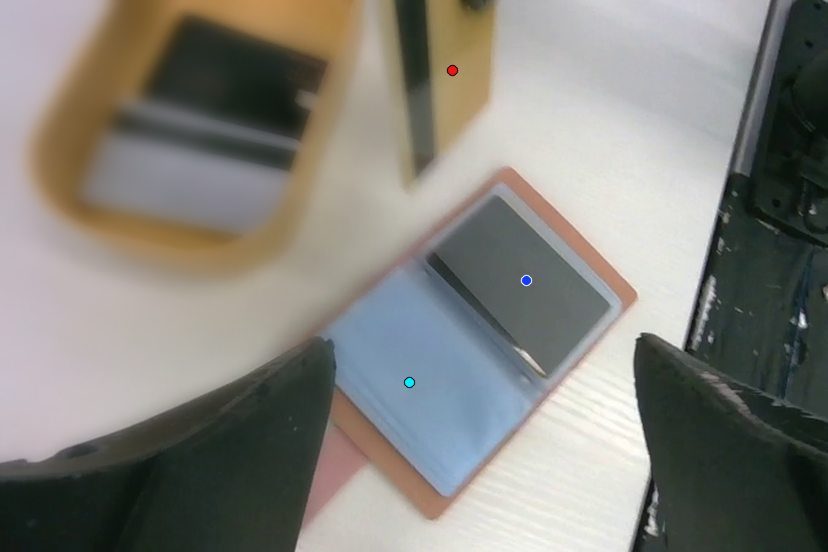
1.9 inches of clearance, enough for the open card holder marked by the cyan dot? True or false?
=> False.
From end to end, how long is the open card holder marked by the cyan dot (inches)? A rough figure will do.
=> 5
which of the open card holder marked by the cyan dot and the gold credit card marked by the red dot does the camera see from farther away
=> open card holder
